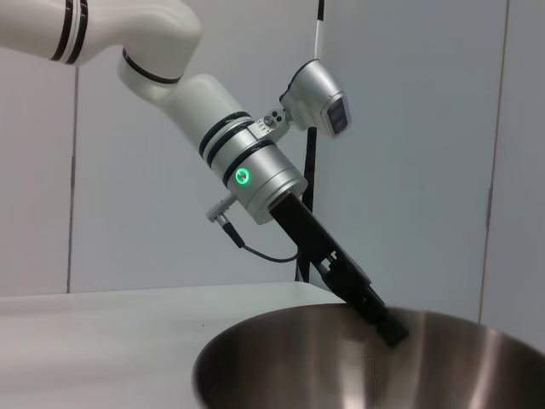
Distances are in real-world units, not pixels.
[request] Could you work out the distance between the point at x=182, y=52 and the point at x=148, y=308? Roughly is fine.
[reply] Around 404 mm.
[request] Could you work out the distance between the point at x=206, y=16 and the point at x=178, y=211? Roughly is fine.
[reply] Around 311 mm.
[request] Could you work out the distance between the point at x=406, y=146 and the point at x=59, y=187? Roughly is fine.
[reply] Around 501 mm.
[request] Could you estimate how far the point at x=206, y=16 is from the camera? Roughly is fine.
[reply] Around 816 mm.
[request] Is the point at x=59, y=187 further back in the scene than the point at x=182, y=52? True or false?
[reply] True.
